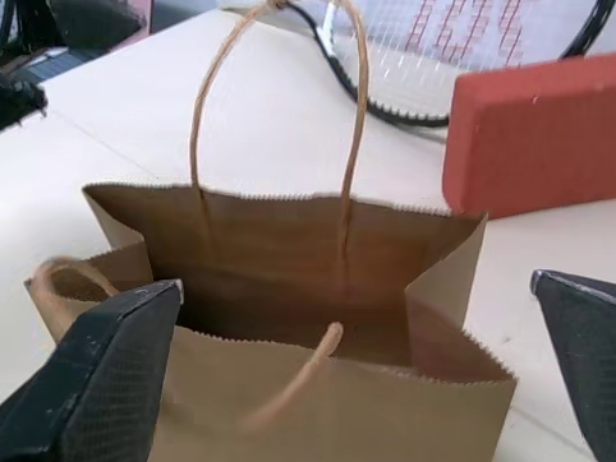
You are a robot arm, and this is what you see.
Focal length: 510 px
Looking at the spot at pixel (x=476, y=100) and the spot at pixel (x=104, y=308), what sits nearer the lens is the spot at pixel (x=104, y=308).
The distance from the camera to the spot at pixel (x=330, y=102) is 597 mm.
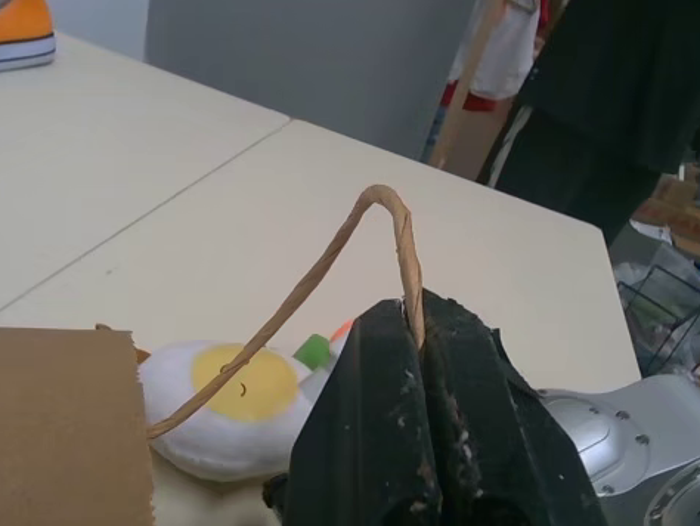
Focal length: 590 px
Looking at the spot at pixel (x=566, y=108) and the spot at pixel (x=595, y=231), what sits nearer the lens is the spot at pixel (x=595, y=231).
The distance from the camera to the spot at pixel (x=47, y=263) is 353 mm.
